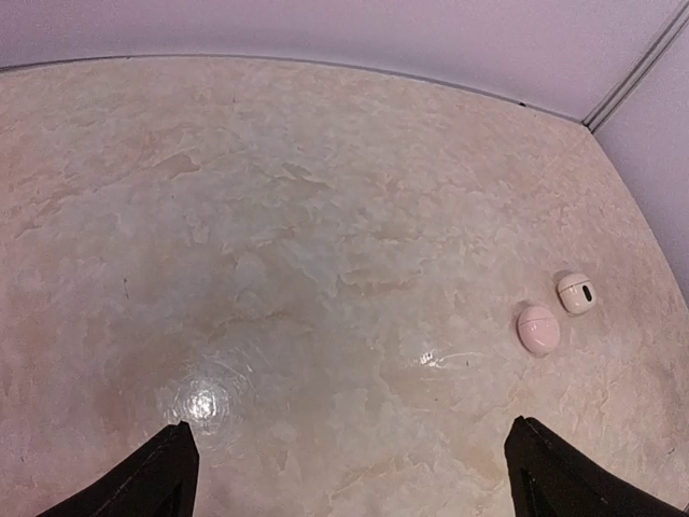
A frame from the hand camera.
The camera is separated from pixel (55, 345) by 21.0cm.
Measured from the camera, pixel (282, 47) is 46.4cm away.
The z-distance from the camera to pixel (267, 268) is 29.3cm.
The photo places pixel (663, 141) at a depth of 56.2cm.
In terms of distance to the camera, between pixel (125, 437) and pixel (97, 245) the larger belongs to pixel (97, 245).
